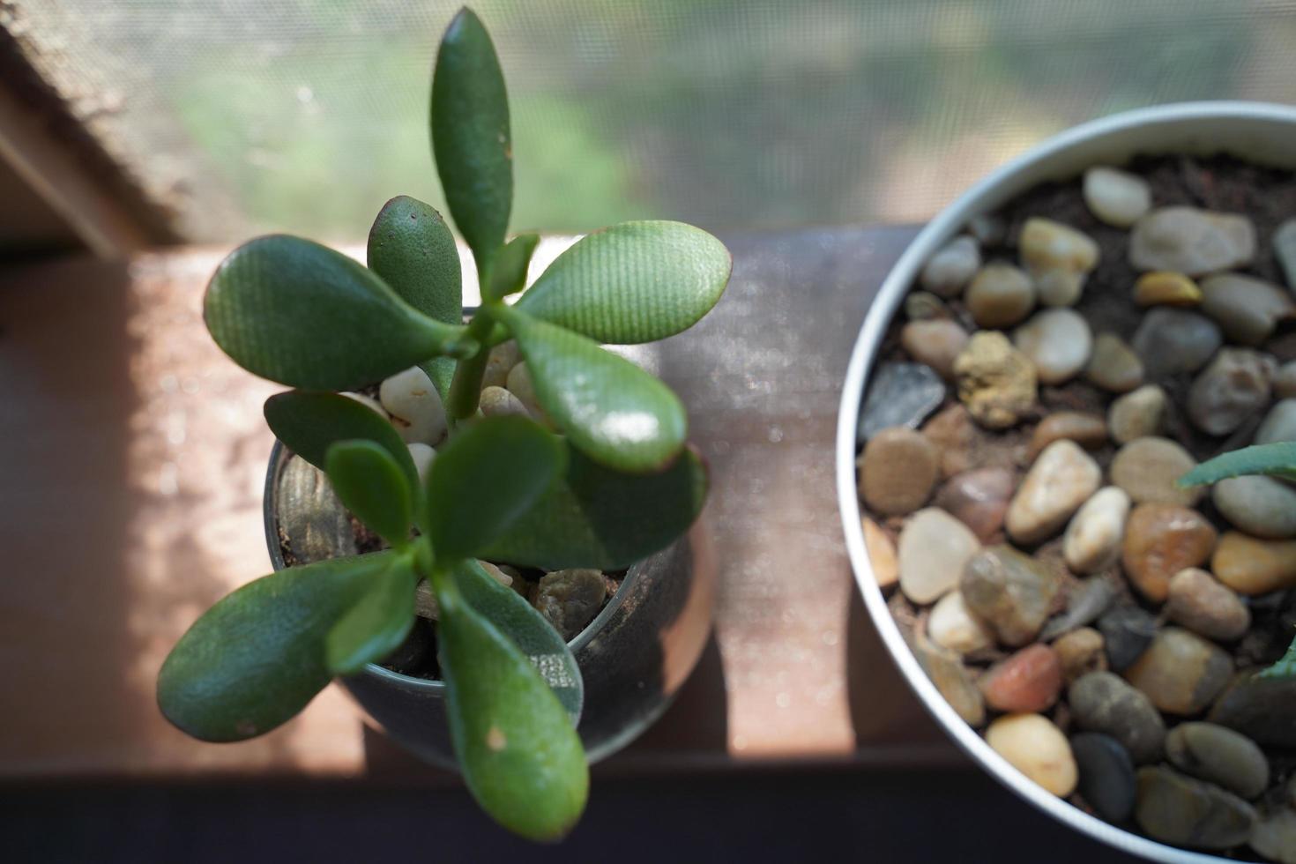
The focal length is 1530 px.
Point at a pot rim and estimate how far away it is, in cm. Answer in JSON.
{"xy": [375, 667], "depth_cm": 24.7}
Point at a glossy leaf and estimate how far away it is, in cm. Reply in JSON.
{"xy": [508, 726], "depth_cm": 21.5}
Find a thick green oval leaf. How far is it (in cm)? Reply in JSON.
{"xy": [316, 317], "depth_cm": 22.0}
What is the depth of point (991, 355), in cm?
33.1
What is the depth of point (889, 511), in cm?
32.7
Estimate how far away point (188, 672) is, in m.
0.23
